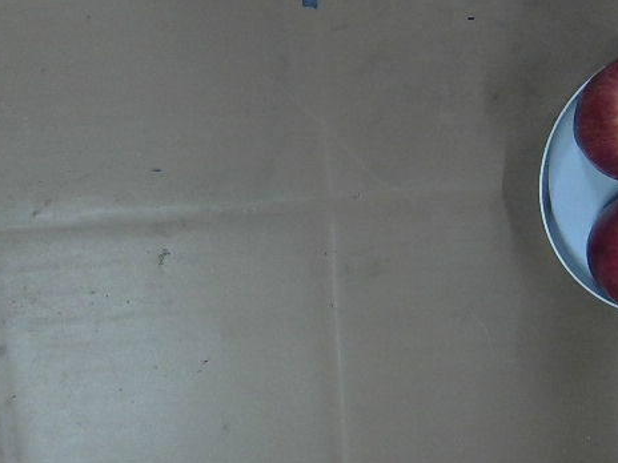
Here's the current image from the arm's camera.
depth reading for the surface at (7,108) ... 43.6 cm
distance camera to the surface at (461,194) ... 44.1 cm
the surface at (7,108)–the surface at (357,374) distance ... 31.3 cm
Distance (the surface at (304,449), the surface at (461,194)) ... 22.0 cm
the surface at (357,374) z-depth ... 45.1 cm
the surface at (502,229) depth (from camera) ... 44.3 cm
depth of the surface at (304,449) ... 45.5 cm
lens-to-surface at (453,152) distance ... 43.8 cm
